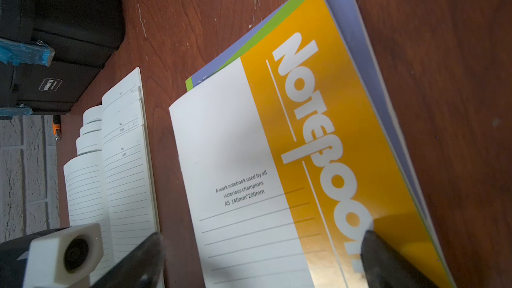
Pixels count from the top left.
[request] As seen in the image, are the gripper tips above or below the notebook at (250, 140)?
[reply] below
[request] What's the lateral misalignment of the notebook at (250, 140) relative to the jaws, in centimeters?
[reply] left: 1.1 cm
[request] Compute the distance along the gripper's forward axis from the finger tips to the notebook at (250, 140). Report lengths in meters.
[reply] 0.061 m
